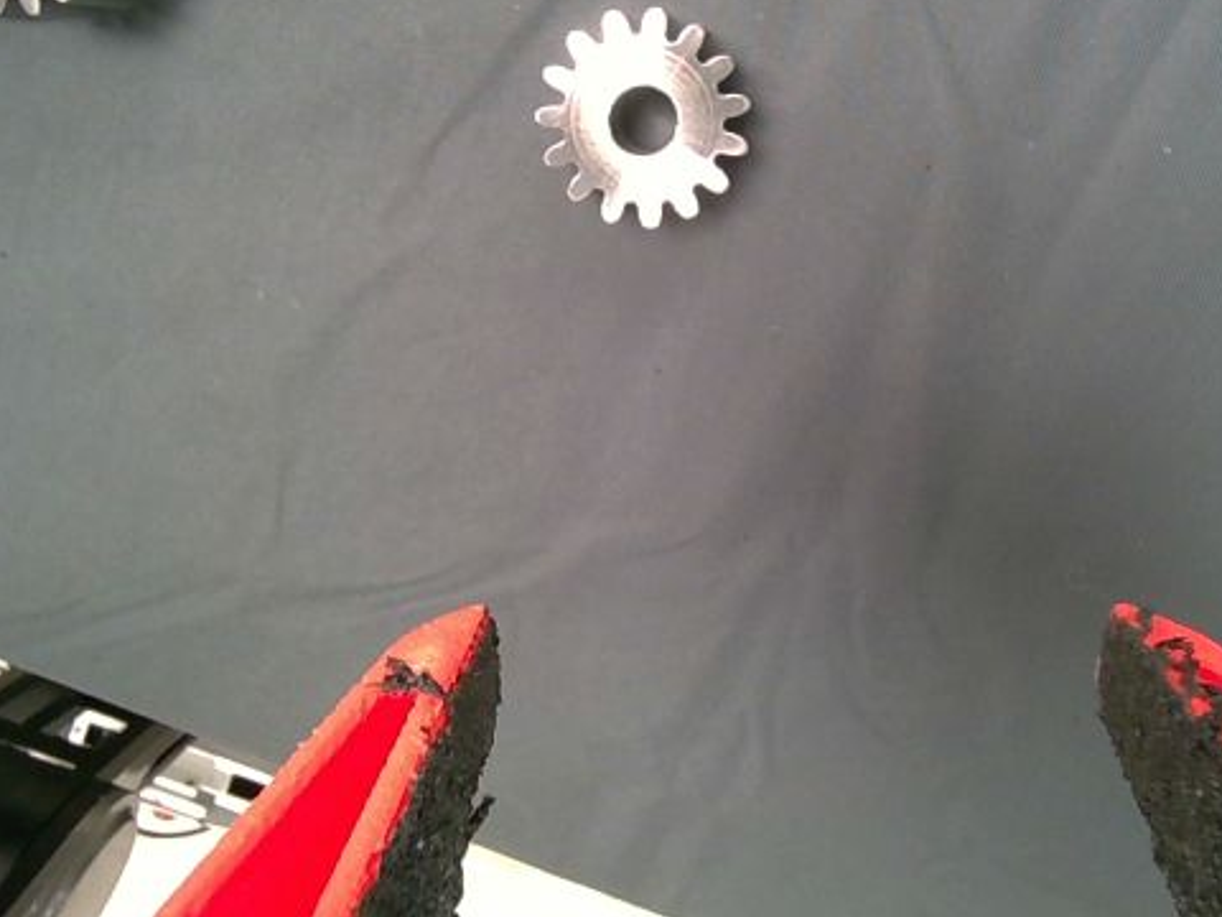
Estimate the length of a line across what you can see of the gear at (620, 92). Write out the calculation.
Physical size ≈ 4.7 cm
Edges: (572, 33), (696, 185)
Size in the image = √((696 - 572)² + (185 - 33)²) = 196 px
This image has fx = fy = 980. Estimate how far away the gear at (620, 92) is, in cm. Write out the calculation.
Distance from the camera = focal length × physical size / size in the image = 980 × 4.7 / 196 = 23.5 cm
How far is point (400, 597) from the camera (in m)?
0.300
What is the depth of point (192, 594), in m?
0.301
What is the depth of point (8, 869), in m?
0.511
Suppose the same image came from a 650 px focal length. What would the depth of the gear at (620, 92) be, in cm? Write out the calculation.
Distance from the camera = focal length × physical size / size in the image = 650 × 4.7 / 196 = 15.6 cm
